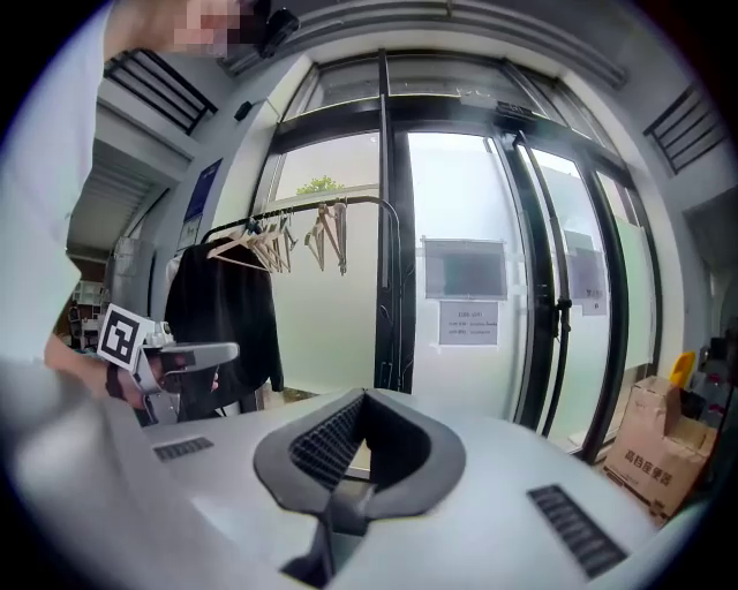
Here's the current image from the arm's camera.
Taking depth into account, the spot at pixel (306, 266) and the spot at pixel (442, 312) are 78.1 centimeters apart.
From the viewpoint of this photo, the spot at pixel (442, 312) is 79.5 centimeters away.
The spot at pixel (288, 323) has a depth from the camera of 96.5 centimeters.
